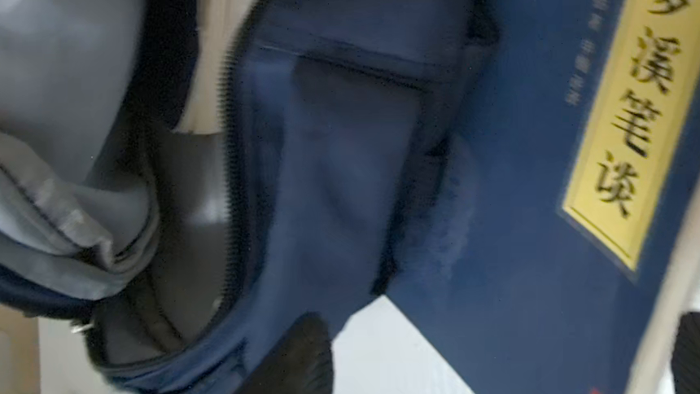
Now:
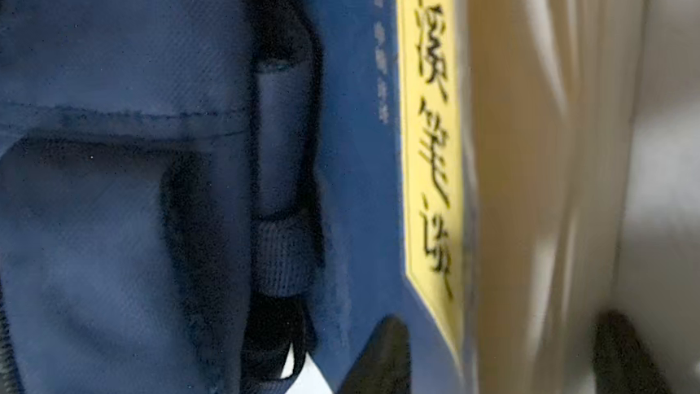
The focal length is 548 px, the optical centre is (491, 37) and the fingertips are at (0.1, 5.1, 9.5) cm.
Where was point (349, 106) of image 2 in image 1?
[522, 90]
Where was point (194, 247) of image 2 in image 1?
[409, 159]
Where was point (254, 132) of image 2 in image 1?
[453, 86]
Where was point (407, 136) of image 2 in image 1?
[599, 113]
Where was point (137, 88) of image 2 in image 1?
[400, 39]
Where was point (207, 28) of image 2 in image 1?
[453, 9]
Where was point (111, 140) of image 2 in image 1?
[370, 70]
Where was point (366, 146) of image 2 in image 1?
[536, 118]
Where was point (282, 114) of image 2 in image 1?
[468, 80]
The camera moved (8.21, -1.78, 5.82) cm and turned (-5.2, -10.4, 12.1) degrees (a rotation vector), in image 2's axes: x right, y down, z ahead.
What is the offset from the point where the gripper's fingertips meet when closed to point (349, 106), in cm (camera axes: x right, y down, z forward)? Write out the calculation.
In image 1: (522, 90)
Lens distortion: small
Corrected for the turn = (522, 90) rotated by (5.2, 10.4, -12.1) degrees = (628, 23)
Disparity in x = 628 - 349 = 279 px
Pixels from centre = 628 - 491 = 137 px
Depth = (focal length × move right - pixels from centre × move ahead) / disparity = (548 × 8.21 - 137 × 5.82) / 279 = (4499.08 - 797.34) / 279 = 3701.74 / 279 = 13.3 cm
Right of the camera = (x - centre x) × depth / focal length = (349 - 491) × 13.3 / 548 = -3.4 cm
Down from the camera = (y - centre y) × depth / focal length = (106 - 37) × 13.3 / 548 = 1.7 cm
From the fingertips = (right, down, depth) - fingertips = (-3.4, 1.7, 13.3) - (0.1, 5.1, 9.5) = (-3.5, -3.4, 3.8) cm
Between the fingers? no
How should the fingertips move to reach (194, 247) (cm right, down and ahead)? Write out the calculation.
In image 1: (409, 159)
Lens distortion: small
Corrected for the turn = (409, 159) rotated by (5.2, 10.4, -12.1) degrees = (530, 111)
Disparity in x = 530 - 194 = 336 px
Pixels from centre = 530 - 491 = 39 px
Depth = (focal length × move right - pixels from centre × move ahead) / disparity = (548 × 8.21 - 39 × 5.82) / 336 = (4499.08 - 226.98) / 336 = 4272.1 / 336 = 12.7 cm
Right of the camera ≈ -6.9 cm
Down from the camera ≈ 4.5 cm
From the fingertips = (right, down, depth) - fingertips = (-6.9, 4.5, 12.7) - (0.1, 5.1, 9.5) = (-7.0, -0.6, 3.2) cm
Between the fingers? no
